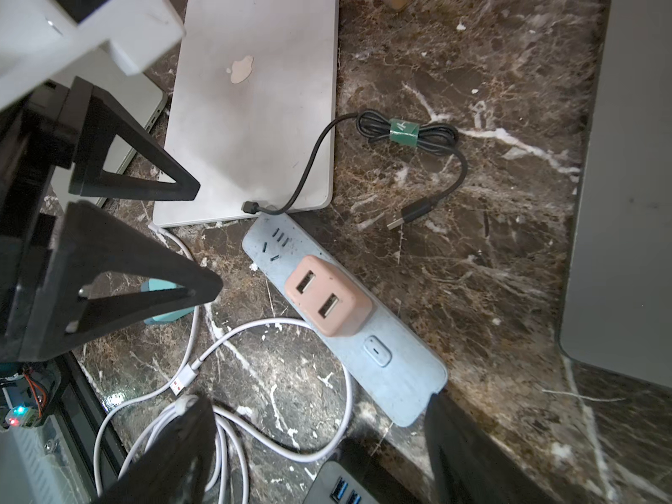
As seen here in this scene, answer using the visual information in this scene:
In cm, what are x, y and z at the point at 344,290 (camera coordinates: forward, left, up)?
(14.5, -0.4, -1.8)

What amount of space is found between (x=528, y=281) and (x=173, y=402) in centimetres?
29.9

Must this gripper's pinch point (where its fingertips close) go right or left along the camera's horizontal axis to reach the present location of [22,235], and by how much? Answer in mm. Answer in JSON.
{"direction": "left", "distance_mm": 114}

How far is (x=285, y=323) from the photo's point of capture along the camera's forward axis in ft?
0.758

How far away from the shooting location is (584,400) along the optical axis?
0.532 ft

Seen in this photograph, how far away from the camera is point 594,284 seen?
0.159 m

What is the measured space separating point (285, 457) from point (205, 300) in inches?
5.40

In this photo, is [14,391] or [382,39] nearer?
[382,39]

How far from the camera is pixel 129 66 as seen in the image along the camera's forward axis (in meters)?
0.106

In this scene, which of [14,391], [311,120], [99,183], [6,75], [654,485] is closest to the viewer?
[6,75]

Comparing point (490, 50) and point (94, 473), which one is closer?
point (490, 50)

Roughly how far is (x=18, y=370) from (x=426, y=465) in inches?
18.89

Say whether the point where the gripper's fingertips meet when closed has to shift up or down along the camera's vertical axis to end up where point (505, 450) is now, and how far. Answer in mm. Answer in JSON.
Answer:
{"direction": "down", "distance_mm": 57}

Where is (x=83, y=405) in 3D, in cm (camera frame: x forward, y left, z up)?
(30.6, 28.7, -16.2)

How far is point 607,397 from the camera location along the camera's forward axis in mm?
159

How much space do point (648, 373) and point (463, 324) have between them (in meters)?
0.082

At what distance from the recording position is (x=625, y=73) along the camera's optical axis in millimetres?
173

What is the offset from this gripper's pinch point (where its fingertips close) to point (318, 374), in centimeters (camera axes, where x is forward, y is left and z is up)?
(12.2, 1.0, -3.8)

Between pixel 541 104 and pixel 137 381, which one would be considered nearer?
pixel 541 104

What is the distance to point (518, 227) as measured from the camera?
0.189 metres

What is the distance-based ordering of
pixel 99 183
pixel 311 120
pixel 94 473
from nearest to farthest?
pixel 99 183 → pixel 311 120 → pixel 94 473

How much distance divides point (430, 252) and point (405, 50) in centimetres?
16.5

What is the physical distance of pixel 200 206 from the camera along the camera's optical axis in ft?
0.915

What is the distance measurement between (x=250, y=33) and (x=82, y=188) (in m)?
0.230

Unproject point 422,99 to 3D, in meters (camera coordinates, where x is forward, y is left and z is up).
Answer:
(0.229, -0.068, 0.114)

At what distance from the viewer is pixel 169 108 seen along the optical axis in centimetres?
34.8

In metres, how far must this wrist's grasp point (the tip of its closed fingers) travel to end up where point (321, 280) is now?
0.065
